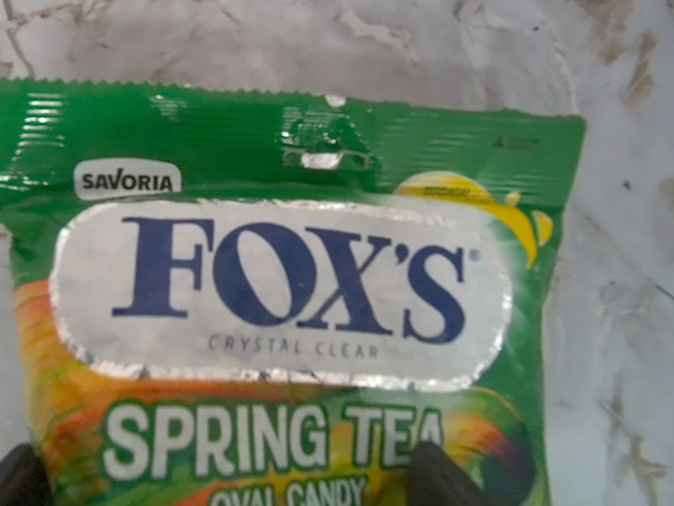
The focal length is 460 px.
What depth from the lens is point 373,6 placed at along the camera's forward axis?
0.449ft

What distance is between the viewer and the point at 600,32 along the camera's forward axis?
0.528ft

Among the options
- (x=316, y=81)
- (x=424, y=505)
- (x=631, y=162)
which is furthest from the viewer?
(x=631, y=162)

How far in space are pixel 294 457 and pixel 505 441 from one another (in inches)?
1.58

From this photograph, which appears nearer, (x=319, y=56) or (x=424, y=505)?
(x=424, y=505)

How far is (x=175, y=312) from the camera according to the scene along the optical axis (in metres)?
0.077

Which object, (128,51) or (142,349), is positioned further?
(128,51)

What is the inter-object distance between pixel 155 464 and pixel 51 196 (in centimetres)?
4.7

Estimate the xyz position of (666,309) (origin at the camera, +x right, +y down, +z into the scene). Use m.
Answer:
(0.090, 0.014, 0.160)

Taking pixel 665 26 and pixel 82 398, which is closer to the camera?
pixel 82 398

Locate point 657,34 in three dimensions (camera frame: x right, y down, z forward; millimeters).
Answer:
(98, -66, 168)

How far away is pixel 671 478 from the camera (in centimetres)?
15.6

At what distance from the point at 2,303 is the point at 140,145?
5.8cm

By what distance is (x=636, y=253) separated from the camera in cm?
15.9

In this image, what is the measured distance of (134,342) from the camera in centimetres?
7.5

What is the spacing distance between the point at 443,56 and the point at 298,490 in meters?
0.116

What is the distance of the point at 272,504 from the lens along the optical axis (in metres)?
0.082

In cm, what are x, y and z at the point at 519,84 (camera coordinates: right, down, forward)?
(5.2, -4.8, 15.1)

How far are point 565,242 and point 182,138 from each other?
116 mm

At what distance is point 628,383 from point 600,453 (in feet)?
0.066

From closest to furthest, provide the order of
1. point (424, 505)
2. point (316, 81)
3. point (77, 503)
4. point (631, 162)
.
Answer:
1. point (77, 503)
2. point (424, 505)
3. point (316, 81)
4. point (631, 162)

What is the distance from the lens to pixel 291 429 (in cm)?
8.4

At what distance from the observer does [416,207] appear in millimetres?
97
